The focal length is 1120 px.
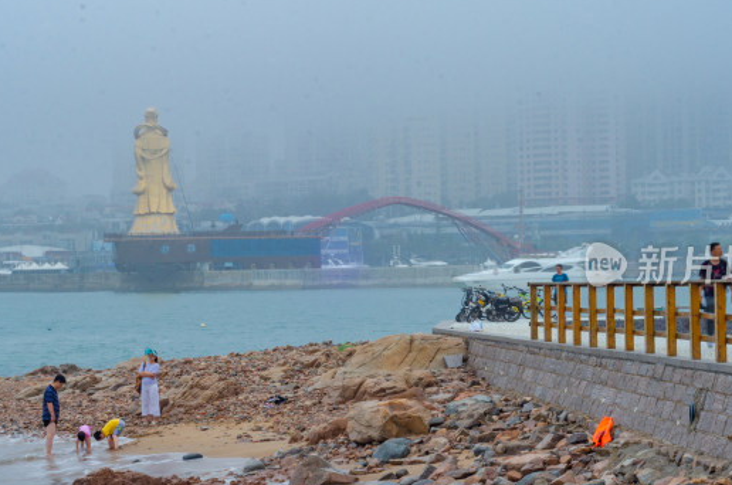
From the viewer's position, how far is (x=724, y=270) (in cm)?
1565

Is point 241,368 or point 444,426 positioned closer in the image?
point 444,426

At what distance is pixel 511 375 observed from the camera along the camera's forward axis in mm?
18575

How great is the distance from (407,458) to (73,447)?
7590 millimetres

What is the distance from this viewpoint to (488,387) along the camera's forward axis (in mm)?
19404

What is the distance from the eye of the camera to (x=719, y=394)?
10958 mm

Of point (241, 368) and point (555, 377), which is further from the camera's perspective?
point (241, 368)

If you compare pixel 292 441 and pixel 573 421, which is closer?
pixel 573 421

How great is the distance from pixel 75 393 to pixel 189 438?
24.0 ft

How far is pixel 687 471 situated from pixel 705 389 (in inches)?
37.4

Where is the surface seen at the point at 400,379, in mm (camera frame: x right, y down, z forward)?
(614, 2427, 19829)

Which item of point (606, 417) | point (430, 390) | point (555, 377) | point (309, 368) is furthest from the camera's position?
point (309, 368)

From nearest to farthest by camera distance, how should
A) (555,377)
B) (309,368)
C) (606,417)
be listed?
(606,417) → (555,377) → (309,368)

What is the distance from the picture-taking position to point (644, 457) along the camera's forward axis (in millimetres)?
11443

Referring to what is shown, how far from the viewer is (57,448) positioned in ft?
65.1

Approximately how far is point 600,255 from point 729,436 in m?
12.2

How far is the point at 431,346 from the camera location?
2192 centimetres

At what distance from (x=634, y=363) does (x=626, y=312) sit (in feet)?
3.58

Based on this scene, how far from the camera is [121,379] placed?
85.5ft

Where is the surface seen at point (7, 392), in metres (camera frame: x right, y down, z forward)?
(-9.01, 3.76, 27.84)

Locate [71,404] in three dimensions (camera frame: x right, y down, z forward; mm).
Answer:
(-6416, 3542, 24174)

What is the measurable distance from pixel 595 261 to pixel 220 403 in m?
8.10

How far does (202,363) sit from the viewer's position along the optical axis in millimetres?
27307
